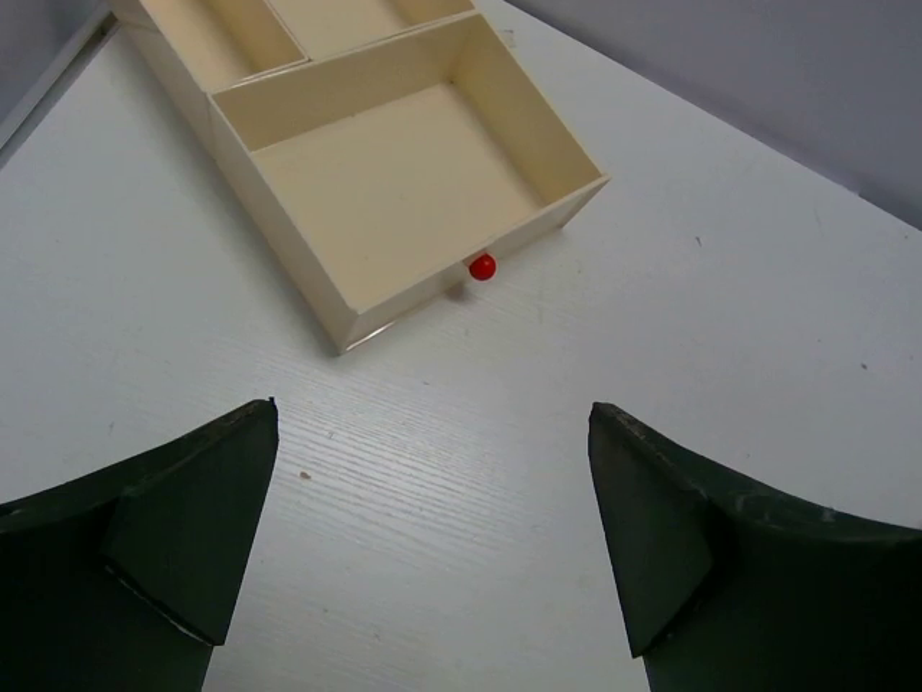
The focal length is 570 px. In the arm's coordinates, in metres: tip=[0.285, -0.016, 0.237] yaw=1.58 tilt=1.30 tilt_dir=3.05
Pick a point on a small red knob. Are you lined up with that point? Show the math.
Small red knob: at (481, 267)
Spot straight below the gripper: (317, 512)
Offset right in the picture ≈ 0.090 m
Offset up in the picture ≈ 0.162 m
Picture right, in the arm's axes = (cos(yaw), sin(yaw)) = (cos(1.58), sin(1.58)) = (-0.009, 1.000)
Picture up, in the arm's axes = (-sin(yaw), cos(yaw)) = (-1.000, -0.009)
Move = offset right × picture right + offset up × picture up = 0.090 × (-0.009, 1.000) + 0.162 × (-1.000, -0.009) = (-0.163, 0.089) m
Goal = tip + move = (0.285, -0.016) + (-0.163, 0.089) = (0.122, 0.073) m
Distance to move = √((-0.163)² + 0.089²) = 0.186 m
Lined up (within 0.02 m)? 0.186 ≥ 0.02, so no
